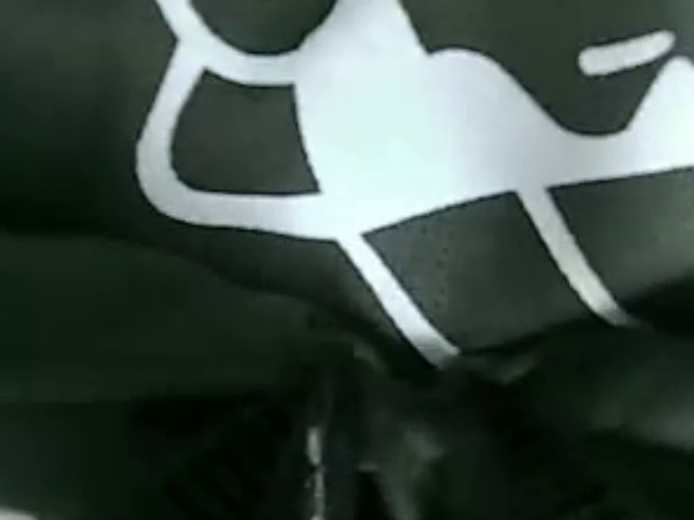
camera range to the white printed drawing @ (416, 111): 11.5 centimeters
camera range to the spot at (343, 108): 11.5 centimeters
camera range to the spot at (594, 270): 11.7 centimeters
